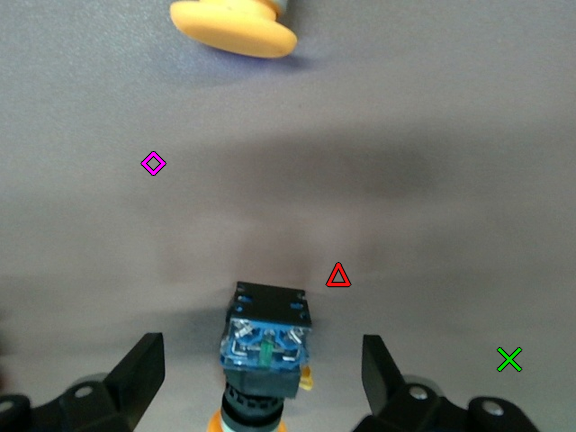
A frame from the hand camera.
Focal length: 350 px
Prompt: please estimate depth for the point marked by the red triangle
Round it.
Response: 16 cm

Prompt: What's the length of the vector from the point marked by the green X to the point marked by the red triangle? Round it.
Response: 11 cm

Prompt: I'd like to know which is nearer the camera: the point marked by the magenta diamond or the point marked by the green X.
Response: the point marked by the magenta diamond

